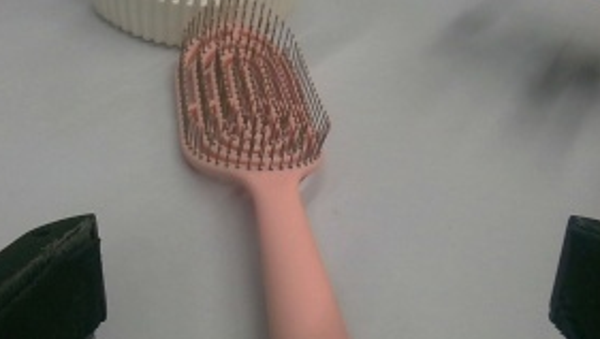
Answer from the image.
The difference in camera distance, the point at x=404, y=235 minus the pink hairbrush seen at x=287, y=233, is 4.4 centimetres.
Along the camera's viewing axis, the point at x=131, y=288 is 17.9 centimetres out.
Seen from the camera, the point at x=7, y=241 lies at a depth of 18.1 centimetres.
